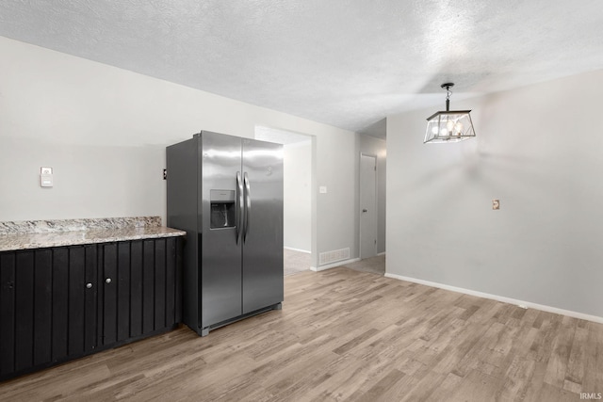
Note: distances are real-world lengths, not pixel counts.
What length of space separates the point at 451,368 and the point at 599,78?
10.8ft

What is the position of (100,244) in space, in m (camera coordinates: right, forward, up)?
(-1.60, 2.21, -0.35)

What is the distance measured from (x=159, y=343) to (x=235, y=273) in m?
0.85

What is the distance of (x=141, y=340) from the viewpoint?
2480mm

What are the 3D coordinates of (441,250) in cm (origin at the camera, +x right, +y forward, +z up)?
(200, 398, -72)

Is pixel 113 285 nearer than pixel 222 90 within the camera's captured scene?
Yes

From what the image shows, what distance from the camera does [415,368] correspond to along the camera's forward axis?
208 centimetres

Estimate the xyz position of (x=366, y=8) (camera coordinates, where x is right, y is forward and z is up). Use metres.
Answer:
(0.44, 1.90, 1.32)

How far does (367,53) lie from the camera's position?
2.51 metres

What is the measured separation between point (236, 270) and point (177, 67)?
2.12 metres

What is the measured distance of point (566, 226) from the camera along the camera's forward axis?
306cm

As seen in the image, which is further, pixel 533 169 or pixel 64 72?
pixel 533 169

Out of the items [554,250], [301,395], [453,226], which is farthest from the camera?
[453,226]

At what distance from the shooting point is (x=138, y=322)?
2400 mm

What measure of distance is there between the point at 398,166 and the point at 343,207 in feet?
4.43

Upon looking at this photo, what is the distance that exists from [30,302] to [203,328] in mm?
1247

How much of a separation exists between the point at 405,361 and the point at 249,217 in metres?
1.87

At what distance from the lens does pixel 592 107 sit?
115 inches

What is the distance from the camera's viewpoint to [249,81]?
10.2 feet

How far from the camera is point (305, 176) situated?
6.48 meters

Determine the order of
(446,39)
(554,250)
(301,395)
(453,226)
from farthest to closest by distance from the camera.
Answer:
(453,226), (554,250), (446,39), (301,395)

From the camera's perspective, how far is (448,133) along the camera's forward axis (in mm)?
3105

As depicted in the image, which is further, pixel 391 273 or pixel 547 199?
pixel 391 273
